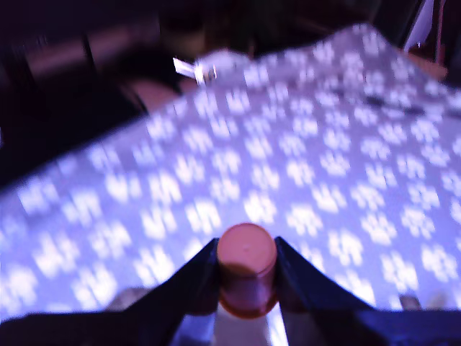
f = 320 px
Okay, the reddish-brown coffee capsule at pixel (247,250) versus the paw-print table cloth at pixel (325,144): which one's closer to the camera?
reddish-brown coffee capsule
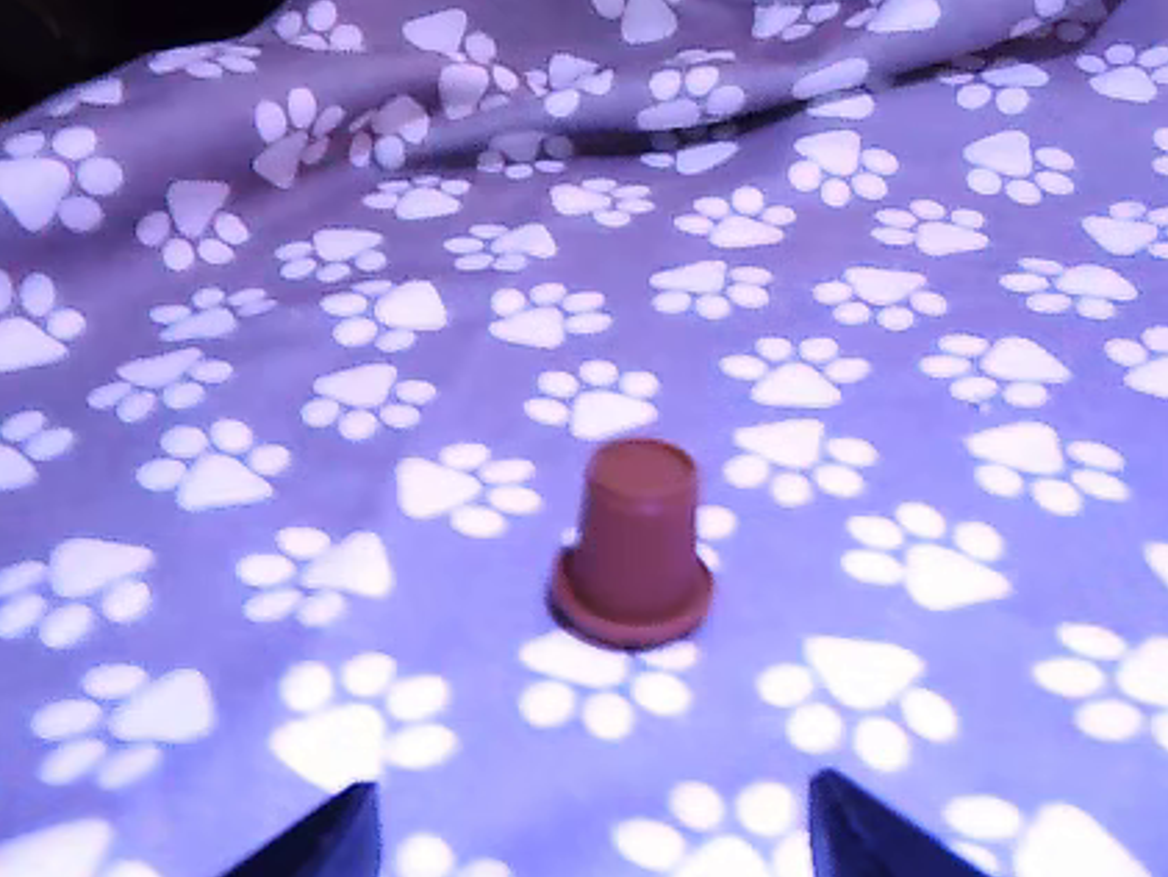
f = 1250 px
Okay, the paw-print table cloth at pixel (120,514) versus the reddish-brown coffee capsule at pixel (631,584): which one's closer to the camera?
reddish-brown coffee capsule
